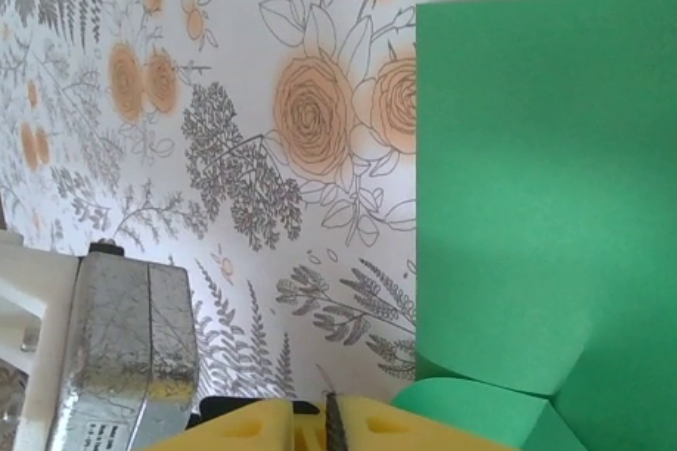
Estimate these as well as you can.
Is the green paper @ (595, 170) further left than the gripper is? Return a boolean.
False
Project the fingertip-to-green paper @ (595, 170) vector onto the approach axis: how long is it in cm? Digits only.
4.3
Find how much the green paper @ (595, 170) is above or below the end effector axis, per the wrist camera. Answer in cm. Digits only. Count down as positive.
-2.7
